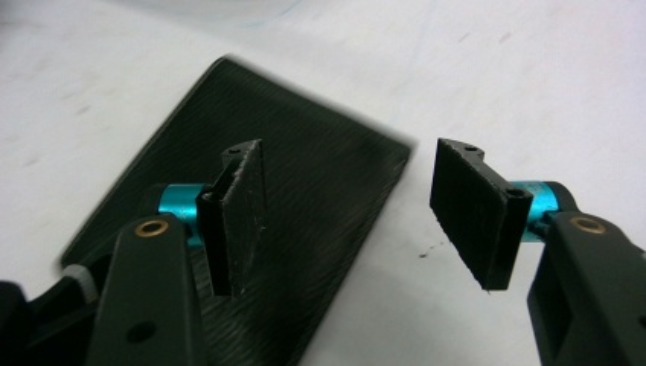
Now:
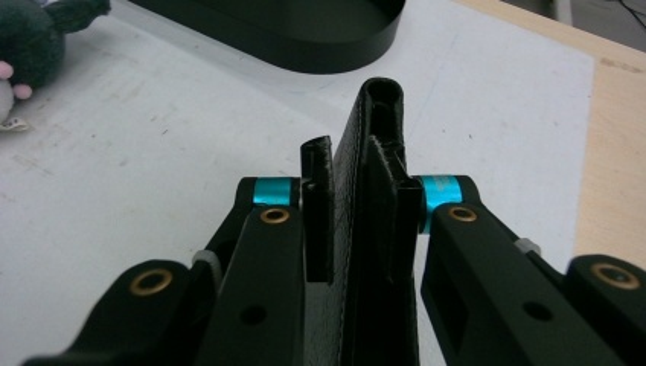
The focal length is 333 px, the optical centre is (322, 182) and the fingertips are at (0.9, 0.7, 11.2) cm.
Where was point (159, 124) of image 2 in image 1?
[75, 101]
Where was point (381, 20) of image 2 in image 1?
out of view
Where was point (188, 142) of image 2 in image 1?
[113, 118]
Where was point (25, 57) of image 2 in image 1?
out of view
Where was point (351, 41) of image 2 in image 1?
out of view
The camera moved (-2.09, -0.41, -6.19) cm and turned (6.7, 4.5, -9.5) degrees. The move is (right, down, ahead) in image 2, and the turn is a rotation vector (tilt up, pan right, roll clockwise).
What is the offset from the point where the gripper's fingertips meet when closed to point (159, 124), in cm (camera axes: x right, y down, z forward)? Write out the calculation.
In image 1: (75, 101)
Lens distortion: small
Corrected for the turn = (75, 101) rotated by (-6.7, -4.5, 9.5) degrees = (55, 95)
Disparity in x = 55 - 159 = -104 px
Pixels from centre = 55 - 322 = -267 px
Depth = (focal length * move right - pixels from centre * move ahead) / disparity = (333 * (-2.09) - (-267) * (-6.19)) / (-104) = (-695.97 - 1652.73) / (-104) = -2348.7 / (-104) = 22.6 cm
Right of the camera: about -11.2 cm
Down from the camera: about -4.0 cm
From the fingertips = (right, down, depth) - fingertips = (-11.2, -4.0, 22.6) - (0.9, 0.7, 11.2) = (-12.1, -4.7, 11.4) cm
Between the fingers? no
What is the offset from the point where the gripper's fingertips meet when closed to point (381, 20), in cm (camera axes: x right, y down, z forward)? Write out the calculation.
In image 1: out of view, so can't triangulate
Depth by eye: about 29.9 cm
Right of the camera: about 5.4 cm
Down from the camera: about -14.7 cm
From the fingertips = (right, down, depth) - fingertips = (5.4, -14.7, 29.9) - (0.9, 0.7, 11.2) = (4.5, -15.4, 18.7) cm
Between the fingers? no
